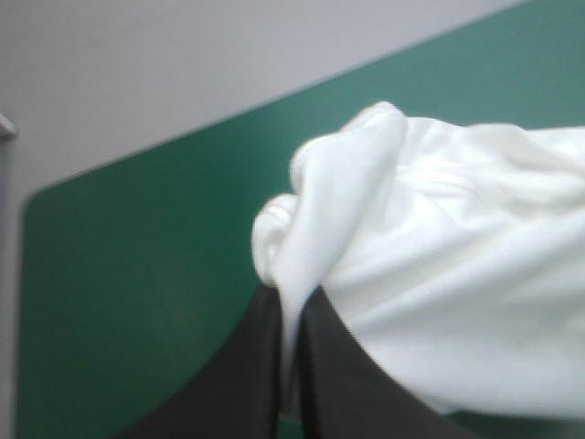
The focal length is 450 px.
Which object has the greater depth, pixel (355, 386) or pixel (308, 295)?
Pixel (308, 295).
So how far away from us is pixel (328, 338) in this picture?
Around 8.8 centimeters.
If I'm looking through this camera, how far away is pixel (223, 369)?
Around 7.8 centimeters.
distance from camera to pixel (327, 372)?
Around 7.7 centimeters.
